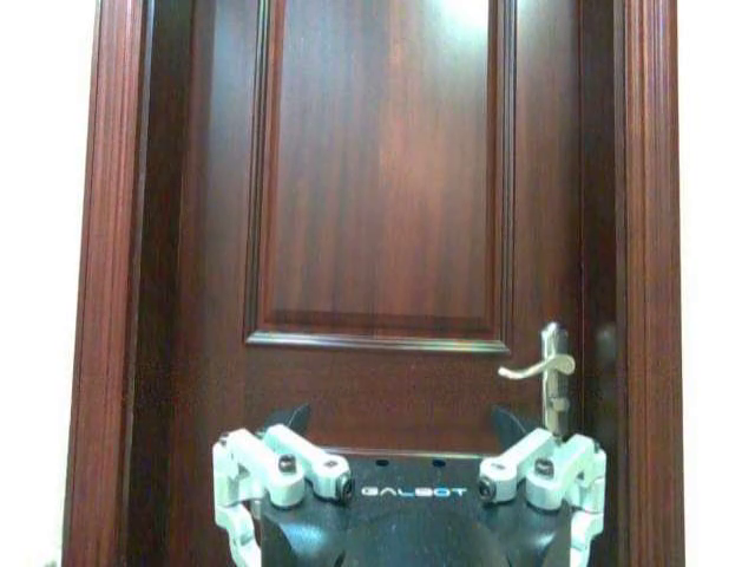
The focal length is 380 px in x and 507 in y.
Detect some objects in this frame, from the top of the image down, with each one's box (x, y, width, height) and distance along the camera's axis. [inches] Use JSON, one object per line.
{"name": "brown wooden door", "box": [168, 0, 412, 565], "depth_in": 25.2}
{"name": "silver door handle", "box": [498, 354, 78, 26], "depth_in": 22.8}

